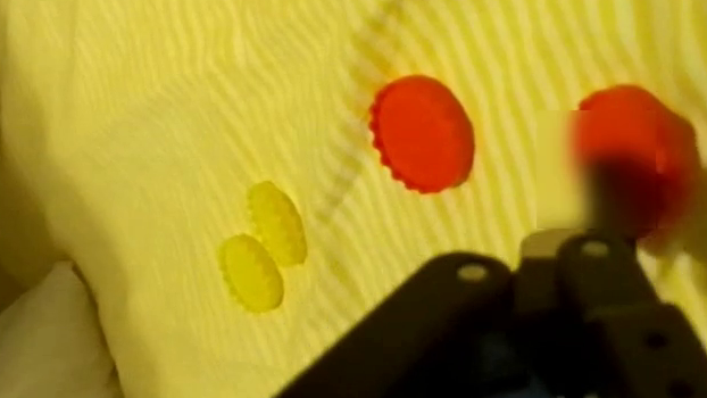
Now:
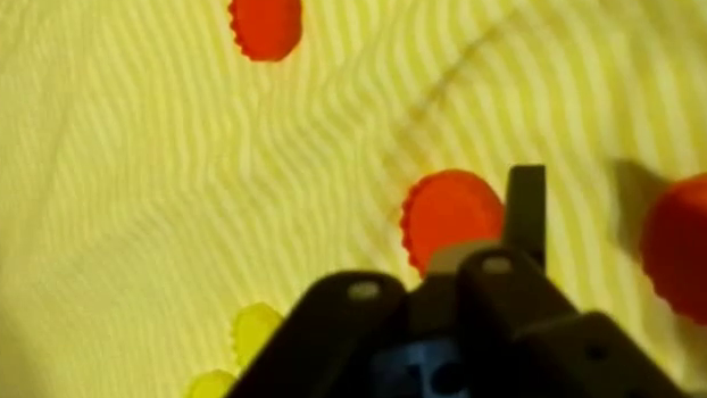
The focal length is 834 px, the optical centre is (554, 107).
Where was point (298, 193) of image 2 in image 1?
[285, 86]
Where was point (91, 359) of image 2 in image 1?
[137, 213]
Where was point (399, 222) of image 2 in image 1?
[369, 124]
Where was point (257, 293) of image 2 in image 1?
[264, 173]
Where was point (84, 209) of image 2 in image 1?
[107, 82]
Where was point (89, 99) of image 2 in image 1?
out of view
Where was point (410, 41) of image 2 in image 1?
out of view
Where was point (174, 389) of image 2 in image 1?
[209, 248]
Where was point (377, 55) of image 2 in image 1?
out of view
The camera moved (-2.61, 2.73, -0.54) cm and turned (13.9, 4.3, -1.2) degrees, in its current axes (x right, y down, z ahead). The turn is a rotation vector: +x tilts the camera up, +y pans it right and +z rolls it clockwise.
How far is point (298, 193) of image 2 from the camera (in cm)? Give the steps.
In image 1: (285, 86)
Lens distortion: small
Without the rotation = (285, 86) rotated by (-13.9, -4.3, 1.2) degrees = (205, 287)
Parallax in y = 287 - 193 = 94 px
Pixels from centre = 287 - 107 = 180 px
Depth = (focal length · move down - pixels from centre · move ahead) / parallax = (834 · 2.73 - 180 · (-0.54)) / 94 = (2276.82 - (-97.2)) / 94 = 2374.02 / 94 = 25.3 cm
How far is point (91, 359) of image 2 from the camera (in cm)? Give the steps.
In image 1: (137, 213)
Lens distortion: small
Without the rotation = (137, 213) rotated by (-13.9, -4.3, 1.2) degrees = (20, 429)
Parallax in x = 20 - 91 = -71 px
Pixels from centre = 20 - 554 = -534 px
Depth = (focal length · move right - pixels from centre · move ahead) / parallax = (834 · (-2.61) - (-534) · (-0.54)) / (-71) = (-2176.74 - 288.36) / (-71) = -2465.1 / (-71) = 34.7 cm
